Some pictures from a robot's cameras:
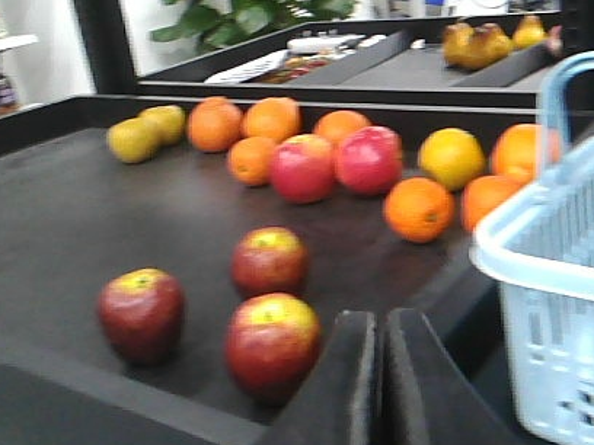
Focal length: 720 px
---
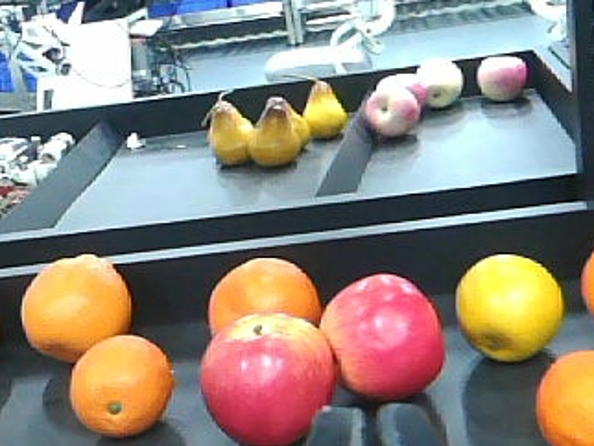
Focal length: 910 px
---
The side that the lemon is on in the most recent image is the right.
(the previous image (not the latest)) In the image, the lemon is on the left.
